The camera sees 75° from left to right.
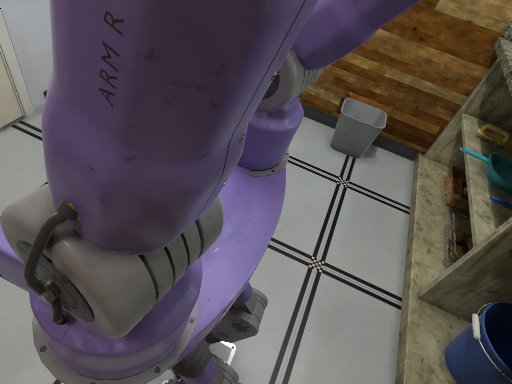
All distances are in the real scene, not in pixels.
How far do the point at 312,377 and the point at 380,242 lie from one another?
767 mm

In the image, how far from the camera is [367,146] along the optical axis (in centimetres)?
201.6

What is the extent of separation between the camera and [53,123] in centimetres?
12.7

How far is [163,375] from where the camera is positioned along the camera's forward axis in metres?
1.087

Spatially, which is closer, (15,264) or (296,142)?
(15,264)

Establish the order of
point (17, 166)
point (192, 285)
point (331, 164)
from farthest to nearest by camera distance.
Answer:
1. point (331, 164)
2. point (17, 166)
3. point (192, 285)

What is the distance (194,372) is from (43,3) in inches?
70.50

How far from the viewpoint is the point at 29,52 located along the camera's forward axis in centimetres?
161.2

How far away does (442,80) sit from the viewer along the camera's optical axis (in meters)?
1.849

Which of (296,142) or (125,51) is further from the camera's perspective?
(296,142)

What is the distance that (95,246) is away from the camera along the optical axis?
0.593 ft

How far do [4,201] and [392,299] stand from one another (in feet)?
5.627

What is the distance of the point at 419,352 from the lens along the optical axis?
1247 mm

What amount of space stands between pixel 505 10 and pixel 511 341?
146.5cm

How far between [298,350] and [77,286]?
1196 millimetres

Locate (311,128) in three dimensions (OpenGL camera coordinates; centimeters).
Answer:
(37.3, 42.7, -222.8)

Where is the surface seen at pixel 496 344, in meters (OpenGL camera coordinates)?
(0.911, -0.577, -1.255)

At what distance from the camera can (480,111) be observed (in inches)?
72.74

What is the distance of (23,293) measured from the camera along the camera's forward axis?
3.829ft

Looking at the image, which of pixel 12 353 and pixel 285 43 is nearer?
pixel 285 43

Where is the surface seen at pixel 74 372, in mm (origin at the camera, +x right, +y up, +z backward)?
(-175, -174, -320)

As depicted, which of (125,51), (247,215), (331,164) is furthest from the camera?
(331,164)

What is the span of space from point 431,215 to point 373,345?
830 millimetres
